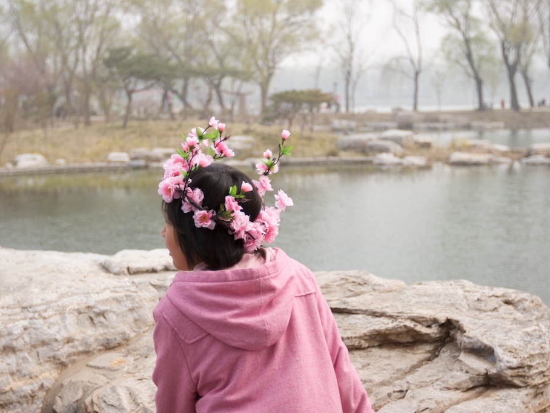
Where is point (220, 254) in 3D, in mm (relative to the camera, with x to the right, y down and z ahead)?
(-111, 98, 1110)

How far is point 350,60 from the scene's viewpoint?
1086 inches

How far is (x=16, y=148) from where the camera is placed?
13.7m

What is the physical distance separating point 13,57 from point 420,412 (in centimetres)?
3154

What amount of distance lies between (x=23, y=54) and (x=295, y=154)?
17028 millimetres

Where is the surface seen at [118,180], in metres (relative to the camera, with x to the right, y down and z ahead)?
(-3.02, -0.50, 10.49)

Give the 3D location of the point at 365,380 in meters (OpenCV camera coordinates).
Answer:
(0.32, 0.62, 1.93)

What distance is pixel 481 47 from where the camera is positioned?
2849 cm

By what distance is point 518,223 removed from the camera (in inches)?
255

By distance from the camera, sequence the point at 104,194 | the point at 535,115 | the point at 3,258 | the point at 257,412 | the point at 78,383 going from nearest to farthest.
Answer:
the point at 257,412
the point at 78,383
the point at 3,258
the point at 104,194
the point at 535,115

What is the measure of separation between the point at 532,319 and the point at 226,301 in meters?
1.64

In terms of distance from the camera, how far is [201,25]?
22.8 m

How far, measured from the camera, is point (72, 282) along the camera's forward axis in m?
2.38

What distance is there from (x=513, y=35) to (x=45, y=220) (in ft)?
80.0

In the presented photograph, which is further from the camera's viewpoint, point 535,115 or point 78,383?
point 535,115

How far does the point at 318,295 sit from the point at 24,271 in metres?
1.80

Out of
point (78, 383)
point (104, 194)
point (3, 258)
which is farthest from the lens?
point (104, 194)

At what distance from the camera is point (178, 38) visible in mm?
24028

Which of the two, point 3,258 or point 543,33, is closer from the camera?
point 3,258

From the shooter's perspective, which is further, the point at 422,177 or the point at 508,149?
the point at 508,149

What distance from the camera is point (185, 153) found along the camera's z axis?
1.17 m

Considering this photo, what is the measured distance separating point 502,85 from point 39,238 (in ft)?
200

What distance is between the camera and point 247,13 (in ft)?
72.6
